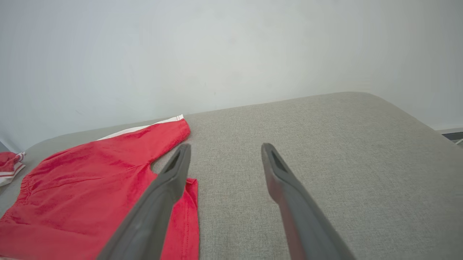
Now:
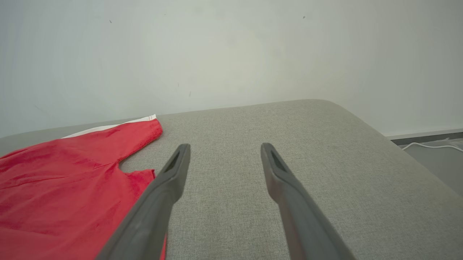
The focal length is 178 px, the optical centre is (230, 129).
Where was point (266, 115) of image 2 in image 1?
[297, 112]
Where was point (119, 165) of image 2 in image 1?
[151, 166]
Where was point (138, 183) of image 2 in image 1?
hidden
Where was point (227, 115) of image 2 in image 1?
[255, 113]
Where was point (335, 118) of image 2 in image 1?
[377, 113]
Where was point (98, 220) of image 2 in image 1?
hidden
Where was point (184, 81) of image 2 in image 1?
[209, 80]
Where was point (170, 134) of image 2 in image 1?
[198, 134]
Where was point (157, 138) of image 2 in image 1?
[185, 139]
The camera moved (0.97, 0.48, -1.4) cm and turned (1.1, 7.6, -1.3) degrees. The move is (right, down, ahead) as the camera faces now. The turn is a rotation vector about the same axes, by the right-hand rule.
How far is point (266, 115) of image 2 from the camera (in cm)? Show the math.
In image 1: (297, 112)
Lens distortion: small
Without the rotation = (297, 112) rotated by (-1.1, -7.6, 1.3) degrees = (271, 117)
Parallax in x = 271 − 266 = 5 px, too small to triangulate
Depth by eye ≈ 40.6 cm
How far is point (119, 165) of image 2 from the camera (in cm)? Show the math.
In image 1: (151, 166)
Lens distortion: small
Without the rotation = (151, 166) rotated by (-1.1, -7.6, 1.3) degrees = (119, 170)
Parallax in y = 170 − 165 = 5 px, too small to triangulate
Depth by eye ≈ 28.7 cm
